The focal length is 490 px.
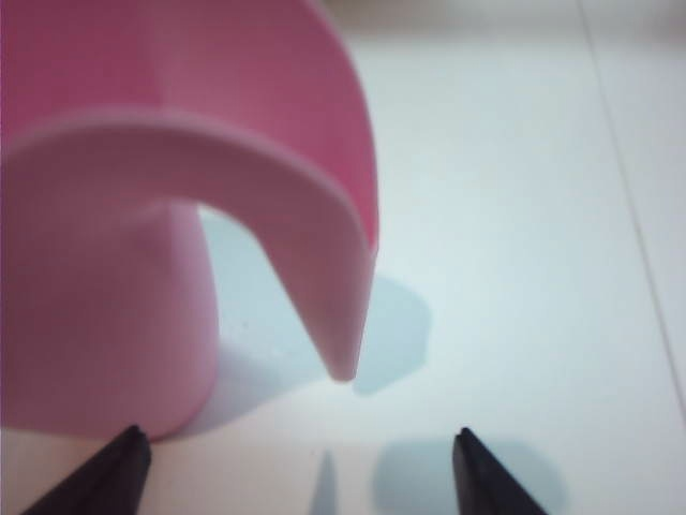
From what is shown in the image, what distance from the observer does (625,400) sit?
25.5 cm

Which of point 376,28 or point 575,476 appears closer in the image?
point 575,476

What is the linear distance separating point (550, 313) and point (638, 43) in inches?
10.85

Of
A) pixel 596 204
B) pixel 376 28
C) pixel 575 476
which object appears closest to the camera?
pixel 575 476

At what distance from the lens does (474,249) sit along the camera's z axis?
1.022ft

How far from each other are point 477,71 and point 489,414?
279mm

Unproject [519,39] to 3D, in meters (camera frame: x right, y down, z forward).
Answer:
(0.146, -0.186, 0.422)

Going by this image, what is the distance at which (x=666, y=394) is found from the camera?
25.5 centimetres

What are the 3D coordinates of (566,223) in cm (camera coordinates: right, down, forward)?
(14.1, -2.1, 31.7)

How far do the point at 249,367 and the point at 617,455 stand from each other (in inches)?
7.74

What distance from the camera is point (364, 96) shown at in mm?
388

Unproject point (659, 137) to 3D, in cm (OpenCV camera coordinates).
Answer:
(22.3, -8.5, 35.2)

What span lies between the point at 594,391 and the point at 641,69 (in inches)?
10.95

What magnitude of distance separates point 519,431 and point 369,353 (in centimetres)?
8.8

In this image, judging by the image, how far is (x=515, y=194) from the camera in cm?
33.3

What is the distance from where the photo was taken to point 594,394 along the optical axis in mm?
258

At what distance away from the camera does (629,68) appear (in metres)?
0.393

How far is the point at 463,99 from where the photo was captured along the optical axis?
387 millimetres

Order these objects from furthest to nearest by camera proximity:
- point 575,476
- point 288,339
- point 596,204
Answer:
point 596,204 → point 288,339 → point 575,476

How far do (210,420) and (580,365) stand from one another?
0.666ft

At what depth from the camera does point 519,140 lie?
0.359 meters

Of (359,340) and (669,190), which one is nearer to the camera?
(359,340)

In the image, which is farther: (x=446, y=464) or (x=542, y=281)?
(x=542, y=281)
